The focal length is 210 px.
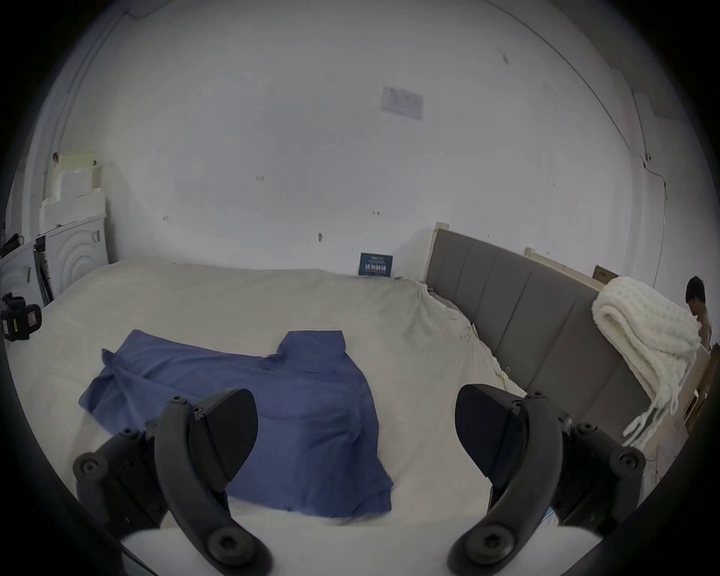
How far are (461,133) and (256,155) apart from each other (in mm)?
1107

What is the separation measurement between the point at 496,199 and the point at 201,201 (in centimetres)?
171.3

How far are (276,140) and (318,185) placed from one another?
1.078 feet

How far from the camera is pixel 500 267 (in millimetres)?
554

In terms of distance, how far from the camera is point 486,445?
6.1 centimetres

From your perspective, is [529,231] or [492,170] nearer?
[492,170]

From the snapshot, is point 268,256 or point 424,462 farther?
point 268,256

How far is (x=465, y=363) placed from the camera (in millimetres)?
488

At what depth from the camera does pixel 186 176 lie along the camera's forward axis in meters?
0.808

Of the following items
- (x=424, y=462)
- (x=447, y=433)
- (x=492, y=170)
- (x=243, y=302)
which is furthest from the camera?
(x=492, y=170)

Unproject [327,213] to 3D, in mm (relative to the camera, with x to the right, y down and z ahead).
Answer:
(-164, -373, 1015)

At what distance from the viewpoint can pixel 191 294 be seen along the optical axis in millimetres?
638

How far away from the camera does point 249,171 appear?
87.2cm

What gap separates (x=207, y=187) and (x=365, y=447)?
1.281 meters

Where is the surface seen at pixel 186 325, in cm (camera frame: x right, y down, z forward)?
(-50.1, 10.6, 47.4)

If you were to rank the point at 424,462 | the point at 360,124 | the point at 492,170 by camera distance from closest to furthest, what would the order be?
the point at 424,462 < the point at 360,124 < the point at 492,170

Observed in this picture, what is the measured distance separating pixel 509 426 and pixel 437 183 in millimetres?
1193

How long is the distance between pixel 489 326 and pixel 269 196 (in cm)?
108.8

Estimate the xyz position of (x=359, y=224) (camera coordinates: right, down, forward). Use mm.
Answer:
(-7, -329, 1054)

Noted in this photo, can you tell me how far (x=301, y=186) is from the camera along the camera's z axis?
3.107ft

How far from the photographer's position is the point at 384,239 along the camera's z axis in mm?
1100

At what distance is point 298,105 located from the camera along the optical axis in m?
0.769

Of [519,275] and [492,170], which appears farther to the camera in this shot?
[492,170]
